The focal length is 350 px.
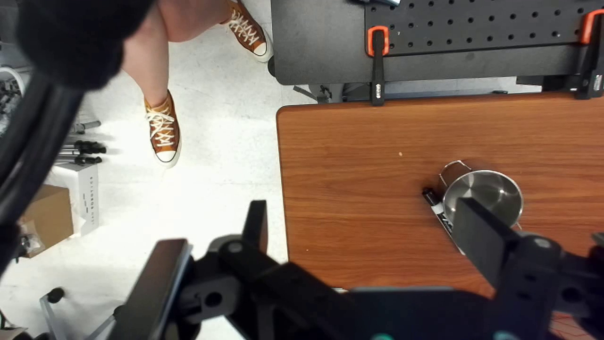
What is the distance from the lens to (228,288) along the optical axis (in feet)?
0.348

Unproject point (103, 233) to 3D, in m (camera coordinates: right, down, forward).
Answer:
(-1.058, 0.332, 1.836)

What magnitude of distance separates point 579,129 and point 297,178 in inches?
16.20

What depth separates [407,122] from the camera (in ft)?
1.717

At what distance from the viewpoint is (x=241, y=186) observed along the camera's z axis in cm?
158.6

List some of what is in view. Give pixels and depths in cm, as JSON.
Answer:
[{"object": "marker", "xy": [438, 209], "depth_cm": 53.2}]

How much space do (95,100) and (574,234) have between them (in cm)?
182.2

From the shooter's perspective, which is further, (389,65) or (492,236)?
(389,65)

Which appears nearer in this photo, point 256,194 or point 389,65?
point 389,65

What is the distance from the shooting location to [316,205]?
1.952 ft

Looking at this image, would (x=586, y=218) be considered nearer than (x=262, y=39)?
Yes

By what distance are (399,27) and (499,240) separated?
1.435 ft

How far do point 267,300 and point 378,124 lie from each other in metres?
0.473

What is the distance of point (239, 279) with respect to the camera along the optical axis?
0.342 ft

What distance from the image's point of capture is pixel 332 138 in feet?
1.824

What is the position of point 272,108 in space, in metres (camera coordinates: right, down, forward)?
(-0.131, -0.261, 1.446)

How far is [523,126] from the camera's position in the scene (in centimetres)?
49.0

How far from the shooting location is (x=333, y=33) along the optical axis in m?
0.516
